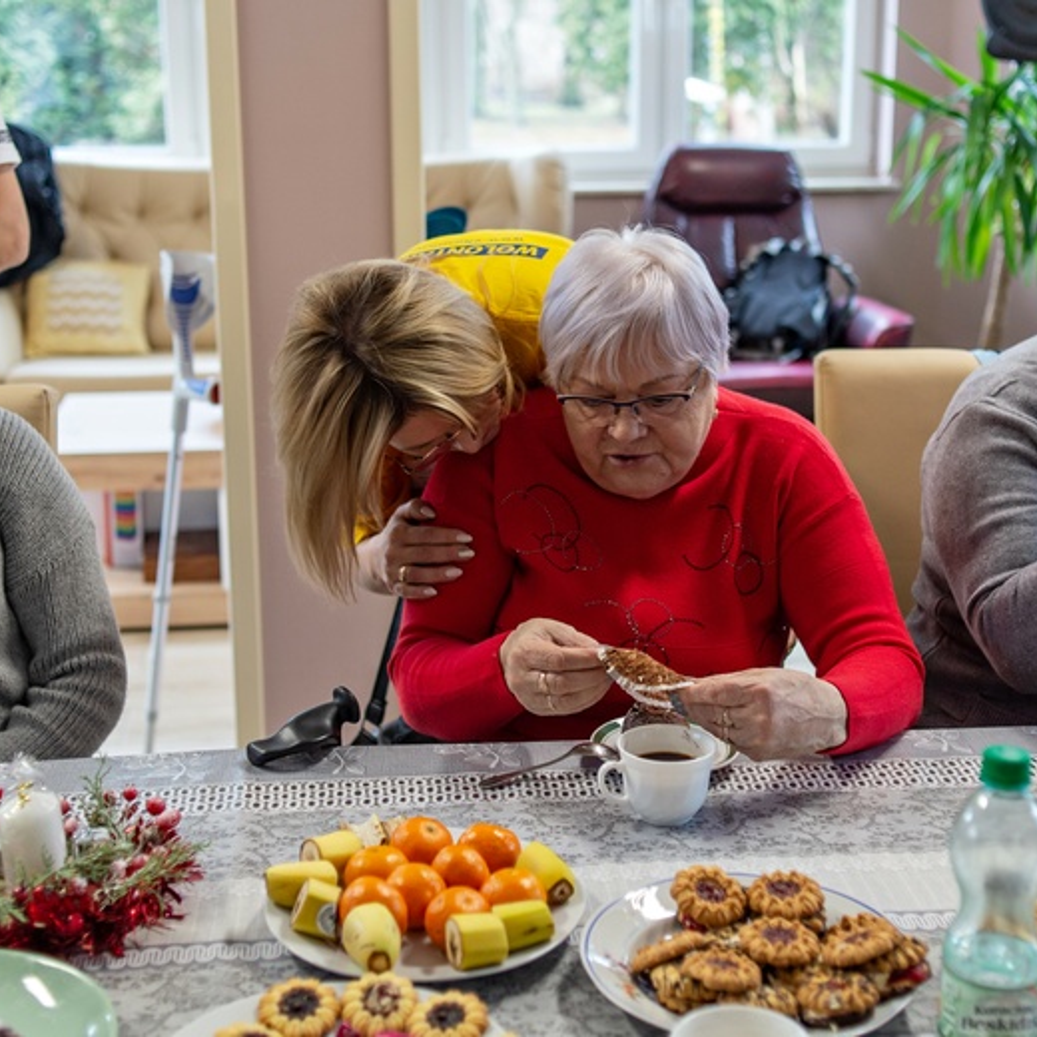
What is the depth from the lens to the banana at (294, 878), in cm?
114.1
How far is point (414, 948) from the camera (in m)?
1.091
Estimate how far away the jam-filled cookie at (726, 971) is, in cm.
102.6
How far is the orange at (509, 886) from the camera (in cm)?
111.7
